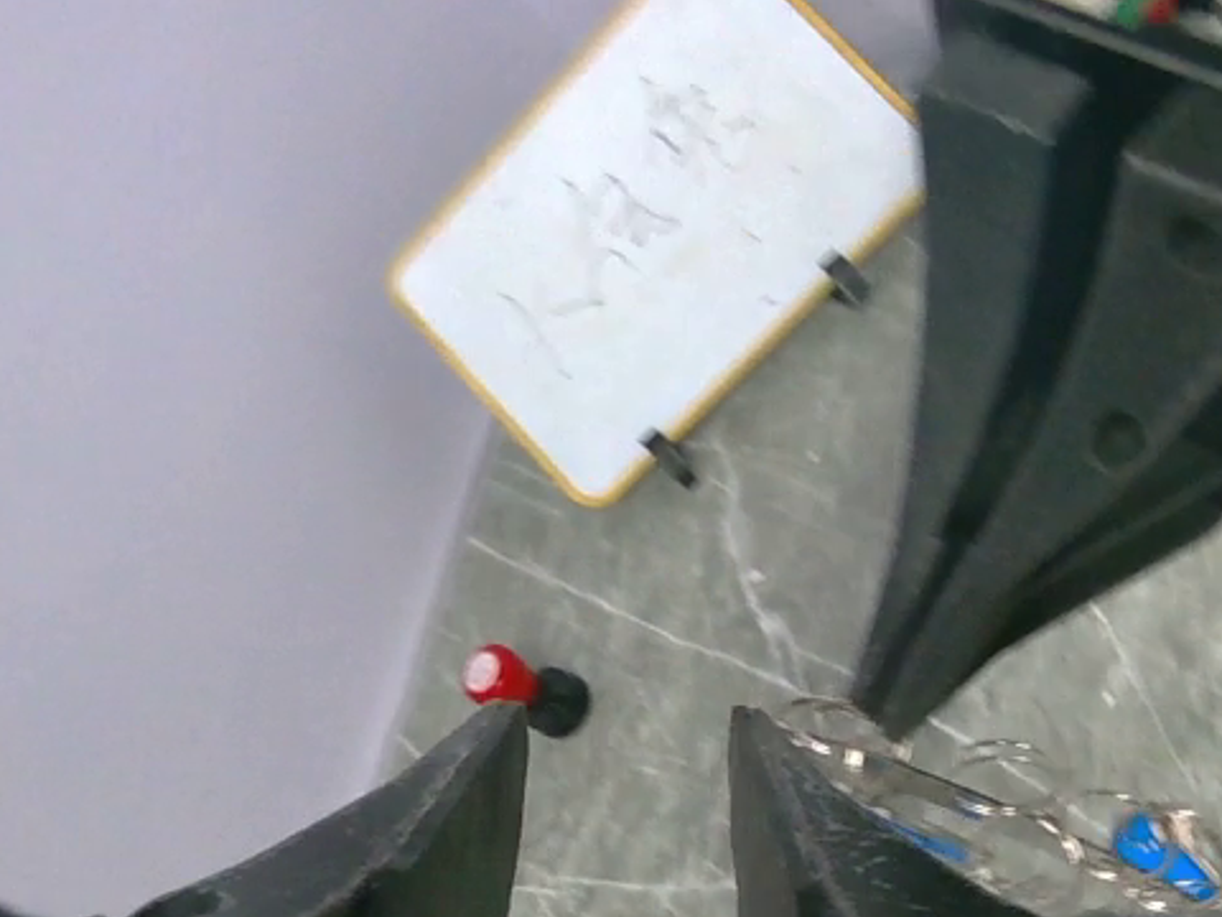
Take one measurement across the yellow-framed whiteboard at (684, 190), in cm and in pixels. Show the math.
Physical size: about 29.8 cm
Edge pixels: (479, 393), (838, 39)
Size in the image = sqrt((838 - 479)^2 + (393 - 39)^2) = 504 px
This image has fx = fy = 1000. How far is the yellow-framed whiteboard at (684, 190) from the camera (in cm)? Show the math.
Depth = focal length * physical size / size in the image = 1000 * 29.8 / 504 = 59.1 cm
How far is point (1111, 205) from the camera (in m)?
0.14
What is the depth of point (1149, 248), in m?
0.12
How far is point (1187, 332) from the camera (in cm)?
12.7
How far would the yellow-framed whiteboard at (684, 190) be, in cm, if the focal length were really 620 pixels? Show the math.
Depth = focal length * physical size / size in the image = 620 * 29.8 / 504 = 36.7 cm
